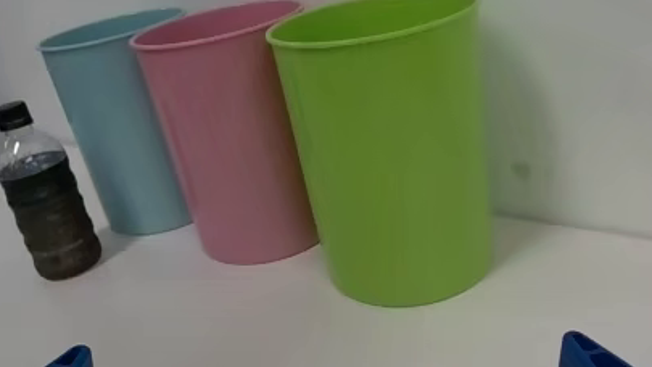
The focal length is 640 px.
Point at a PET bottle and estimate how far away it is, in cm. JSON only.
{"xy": [44, 202], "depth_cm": 62.5}
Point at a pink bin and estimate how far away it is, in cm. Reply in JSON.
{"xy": [234, 132], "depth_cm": 54.6}
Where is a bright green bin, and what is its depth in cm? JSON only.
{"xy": [396, 142], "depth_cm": 44.7}
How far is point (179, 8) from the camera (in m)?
0.741
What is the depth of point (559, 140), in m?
0.547
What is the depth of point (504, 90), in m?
0.561
